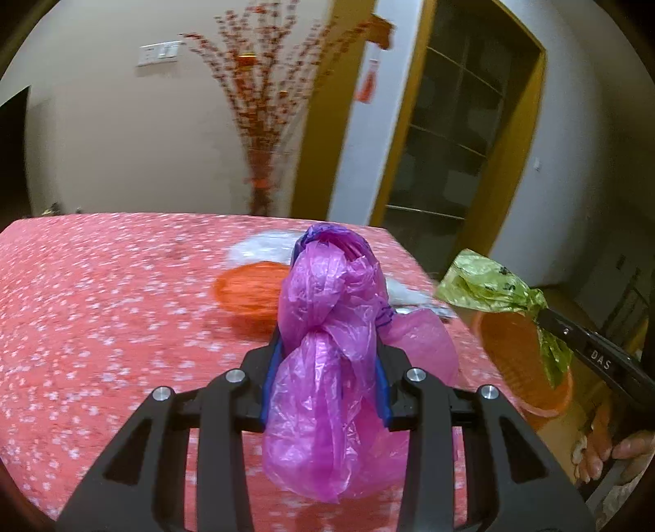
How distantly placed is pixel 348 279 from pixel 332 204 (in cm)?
96.7

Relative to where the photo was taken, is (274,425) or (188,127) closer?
(274,425)

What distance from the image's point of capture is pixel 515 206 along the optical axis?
135.5 cm

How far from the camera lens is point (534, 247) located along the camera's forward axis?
173.0cm

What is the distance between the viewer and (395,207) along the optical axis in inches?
57.75

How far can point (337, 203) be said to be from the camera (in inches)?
40.72

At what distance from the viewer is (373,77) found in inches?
12.97

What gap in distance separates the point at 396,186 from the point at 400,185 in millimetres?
25

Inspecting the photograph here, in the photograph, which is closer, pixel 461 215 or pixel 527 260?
pixel 461 215

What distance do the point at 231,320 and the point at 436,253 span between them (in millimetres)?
1798

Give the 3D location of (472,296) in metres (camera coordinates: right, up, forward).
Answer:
(0.156, -0.031, 0.235)

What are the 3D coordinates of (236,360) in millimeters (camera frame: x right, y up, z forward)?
(-92, -95, 235)

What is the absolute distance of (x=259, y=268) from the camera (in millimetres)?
278

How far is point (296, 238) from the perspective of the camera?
0.392m

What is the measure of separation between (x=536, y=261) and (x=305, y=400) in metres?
2.812

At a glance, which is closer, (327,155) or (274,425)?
(274,425)

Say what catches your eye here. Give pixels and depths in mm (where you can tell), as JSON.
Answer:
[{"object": "red flowered tablecloth", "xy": [102, 307]}, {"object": "crumpled purple plastic bag", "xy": [328, 368], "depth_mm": 81}, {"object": "orange basket", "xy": [516, 348], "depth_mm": 449}]

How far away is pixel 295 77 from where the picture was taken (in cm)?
67.6
